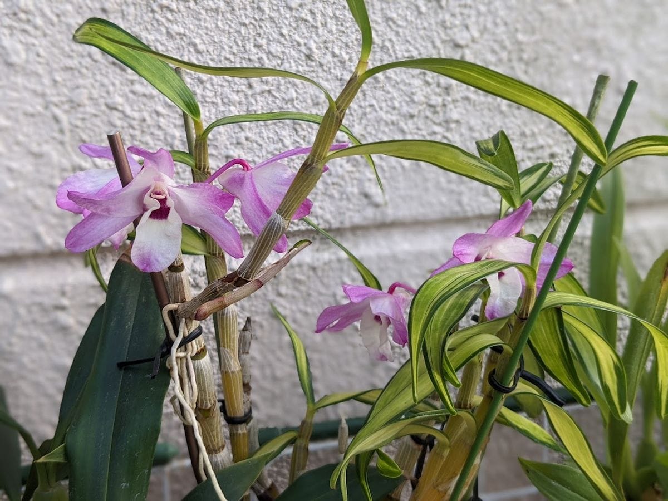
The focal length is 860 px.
How far away from the viewer does the bamboo-like cane stem located at (224, 319) sit? Report lengths in cm.

50.5 cm.

From this photo, how wide is the bamboo-like cane stem located at (224, 319)? Report lengths in cm.

1.3 cm.

Estimate how far from the lens the black twist tie located at (162, 352) is. Report lengths in cm.

47.5 cm.

What depth does the camera see the brown stake located at (155, 280) at? Report lengths in cm.

46.7 cm.

